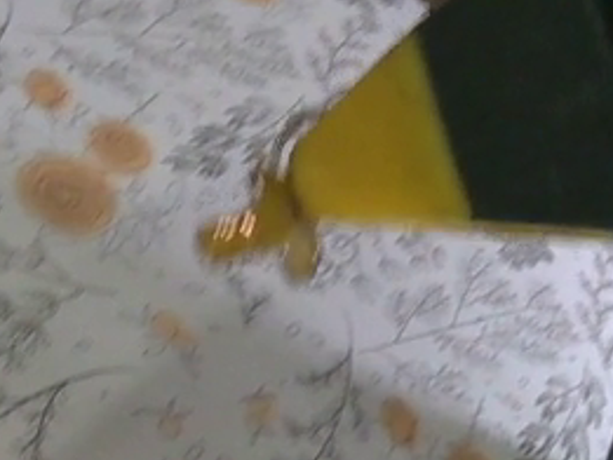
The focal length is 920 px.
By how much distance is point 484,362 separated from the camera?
430 mm

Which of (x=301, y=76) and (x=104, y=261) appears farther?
(x=301, y=76)

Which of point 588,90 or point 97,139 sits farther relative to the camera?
point 97,139

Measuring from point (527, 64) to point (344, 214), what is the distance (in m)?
0.042

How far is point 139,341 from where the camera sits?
13.08 inches

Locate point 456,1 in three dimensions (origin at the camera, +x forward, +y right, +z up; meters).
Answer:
(0.161, 0.026, 0.039)

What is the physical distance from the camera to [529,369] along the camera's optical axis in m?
0.445

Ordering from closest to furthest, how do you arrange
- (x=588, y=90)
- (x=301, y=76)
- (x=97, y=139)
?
(x=588, y=90) → (x=97, y=139) → (x=301, y=76)

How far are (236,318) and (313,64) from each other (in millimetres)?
194

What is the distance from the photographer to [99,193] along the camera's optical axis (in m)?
0.367

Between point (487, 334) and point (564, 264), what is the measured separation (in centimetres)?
10.3

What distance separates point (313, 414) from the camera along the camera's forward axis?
354 mm

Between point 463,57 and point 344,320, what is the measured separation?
0.247m

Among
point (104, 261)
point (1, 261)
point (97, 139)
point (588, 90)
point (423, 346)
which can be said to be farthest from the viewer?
point (423, 346)

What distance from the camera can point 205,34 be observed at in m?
0.473

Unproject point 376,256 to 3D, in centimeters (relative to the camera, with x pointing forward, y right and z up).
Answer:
(43.5, 3.3, -1.3)

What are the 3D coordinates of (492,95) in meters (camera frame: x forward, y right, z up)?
(0.159, 0.032, 0.023)

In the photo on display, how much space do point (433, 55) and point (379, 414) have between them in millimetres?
238

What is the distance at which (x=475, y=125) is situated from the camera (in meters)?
0.159

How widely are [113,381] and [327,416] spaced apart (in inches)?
3.51

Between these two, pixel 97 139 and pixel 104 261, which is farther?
pixel 97 139

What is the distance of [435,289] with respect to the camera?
1.454 feet

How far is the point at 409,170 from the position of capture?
6.44 inches
